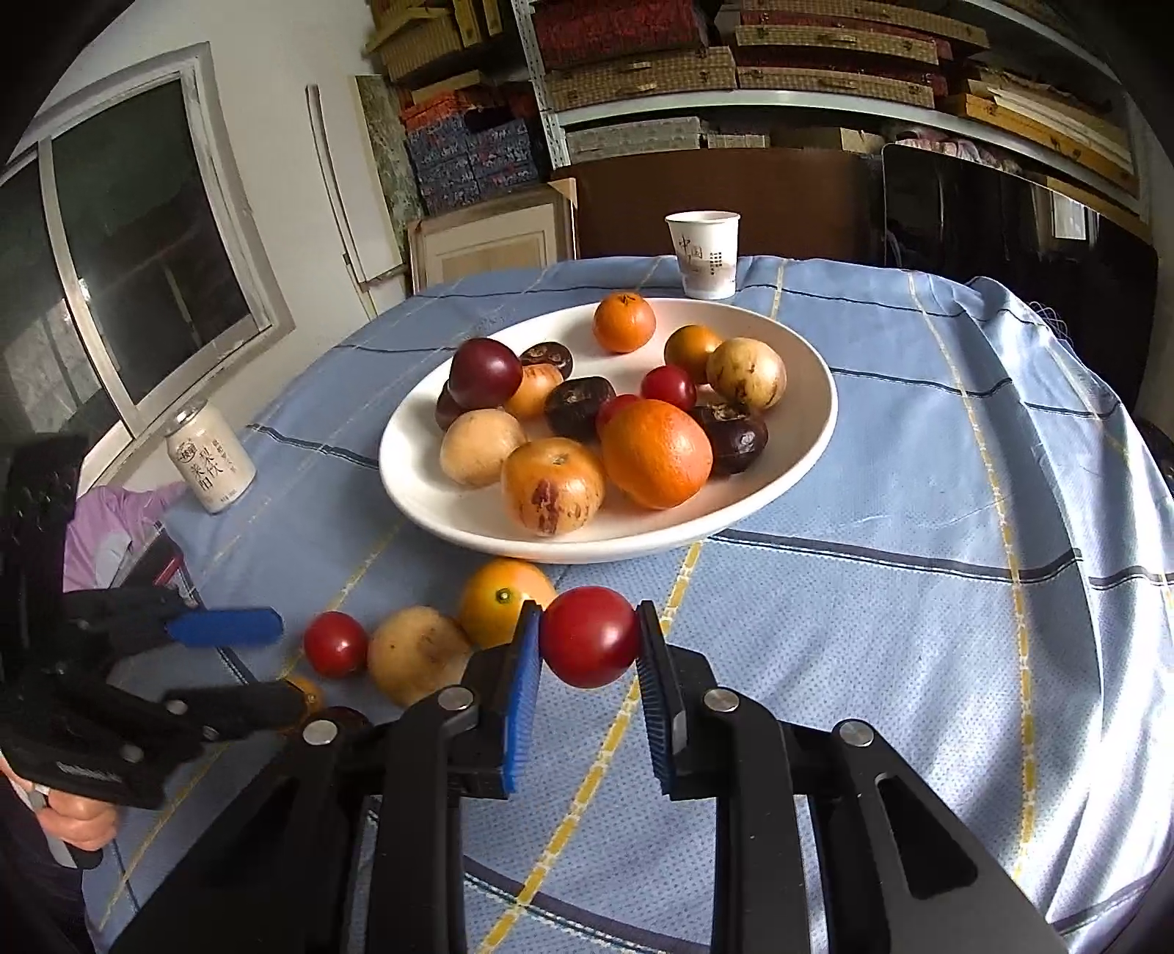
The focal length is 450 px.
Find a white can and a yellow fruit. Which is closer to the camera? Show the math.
White can: pixel (205, 448), depth ≈ 27.1 cm
Yellow fruit: pixel (495, 594), depth ≈ 14.9 cm
Depths: 14.9 < 27.1
Closer to the camera: yellow fruit
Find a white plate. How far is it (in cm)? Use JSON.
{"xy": [470, 518], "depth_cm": 21.3}
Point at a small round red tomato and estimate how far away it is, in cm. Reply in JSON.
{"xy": [588, 634], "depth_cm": 11.0}
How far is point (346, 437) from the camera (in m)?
0.34
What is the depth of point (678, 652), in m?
0.10
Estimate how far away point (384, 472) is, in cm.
21.3
